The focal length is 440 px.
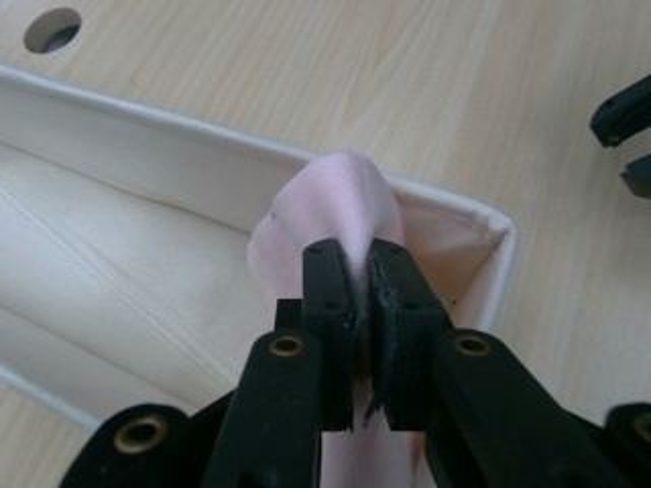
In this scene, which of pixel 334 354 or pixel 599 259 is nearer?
pixel 334 354

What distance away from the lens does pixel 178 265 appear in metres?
0.238

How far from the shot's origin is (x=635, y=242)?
0.221m

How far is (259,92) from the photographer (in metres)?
0.294

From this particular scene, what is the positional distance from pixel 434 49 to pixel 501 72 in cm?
4.5

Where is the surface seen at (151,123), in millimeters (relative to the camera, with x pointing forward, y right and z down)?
(167, -67, -46)

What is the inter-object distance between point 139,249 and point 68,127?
0.236 feet

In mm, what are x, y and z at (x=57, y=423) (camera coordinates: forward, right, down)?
(225, -139, 94)

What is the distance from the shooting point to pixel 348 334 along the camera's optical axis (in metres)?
0.079

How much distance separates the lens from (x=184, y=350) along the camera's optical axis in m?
0.220

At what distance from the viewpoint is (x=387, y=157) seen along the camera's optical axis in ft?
0.857

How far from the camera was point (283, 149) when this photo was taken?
0.479 feet

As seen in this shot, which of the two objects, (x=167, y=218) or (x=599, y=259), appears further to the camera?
(x=167, y=218)

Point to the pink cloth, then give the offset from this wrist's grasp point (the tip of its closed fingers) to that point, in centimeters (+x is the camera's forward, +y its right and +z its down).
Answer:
(340,208), offset (0.0, -0.4, -1.7)

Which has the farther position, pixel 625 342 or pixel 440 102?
pixel 440 102

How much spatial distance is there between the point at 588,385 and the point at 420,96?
0.183 m

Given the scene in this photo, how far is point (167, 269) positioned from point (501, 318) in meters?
0.174

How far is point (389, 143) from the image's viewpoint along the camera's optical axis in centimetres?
26.5
